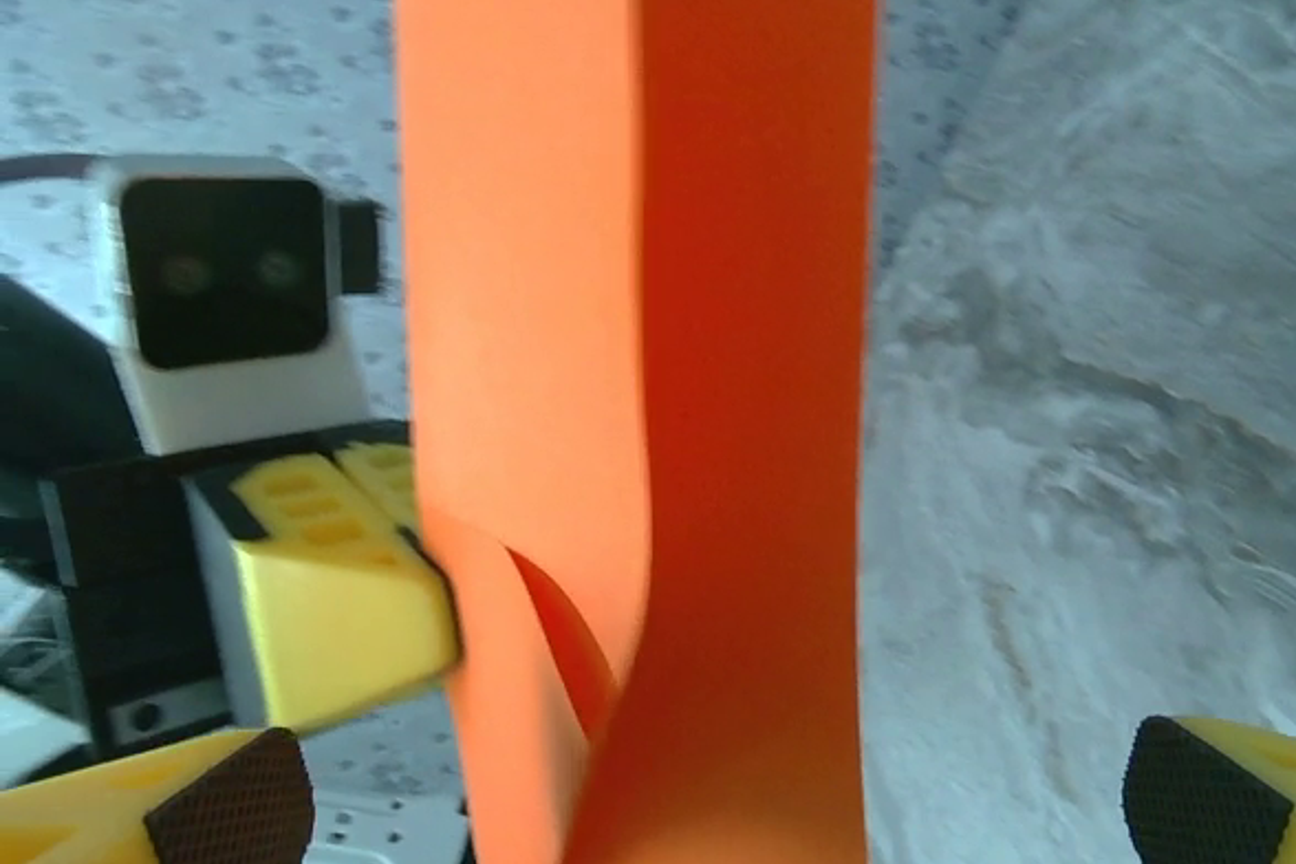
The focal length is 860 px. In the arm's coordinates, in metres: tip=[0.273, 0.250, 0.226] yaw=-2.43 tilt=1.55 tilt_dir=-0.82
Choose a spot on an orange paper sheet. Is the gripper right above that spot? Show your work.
Orange paper sheet: pixel (640, 84)
Spot straight below the gripper: (718, 763)
Error right in the image ≈ 0.055 m (as if seen from straight overhead; perspective puts the point's pixel left of the landing spot)
Error up in the image ≈ 0.008 m
Image right, in the arm's axes = (cos(yaw), sin(yaw)) = (cos(-2.43), sin(-2.43)) = (-0.757, -0.653)
Image up, in the arm's axes = (-sin(yaw), cos(yaw)) = (0.653, -0.757)
Move = error right * image right + error up * image up = 0.055 * (-0.757, -0.653) + 0.008 * (0.653, -0.757) = (-0.036, -0.042) m
Target = tip + move = (0.273, 0.250) + (-0.036, -0.042) = (0.237, 0.208) m
Distance to move = sqrt((-0.036)^2 + (-0.042)^2) = 0.055 m
Lined up (within 0.02 m)? 0.055 >= 0.02, so no
